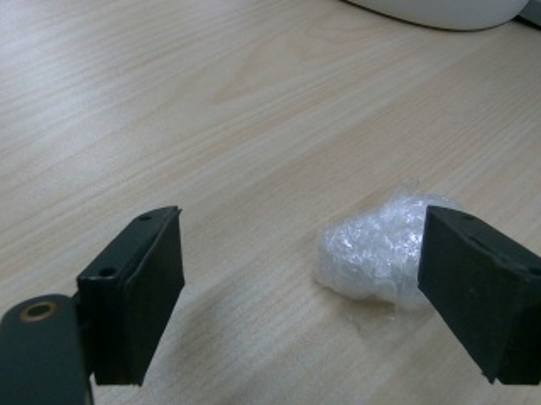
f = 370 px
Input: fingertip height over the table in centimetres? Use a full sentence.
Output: To bring its tips level with the table, the hand must descend 2.3 cm.
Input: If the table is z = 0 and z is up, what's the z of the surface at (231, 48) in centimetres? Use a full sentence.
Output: Measured up from the table, the surface at (231, 48) is at 0.0 cm.
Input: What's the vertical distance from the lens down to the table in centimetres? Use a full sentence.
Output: The camera is 12.0 cm above the table.
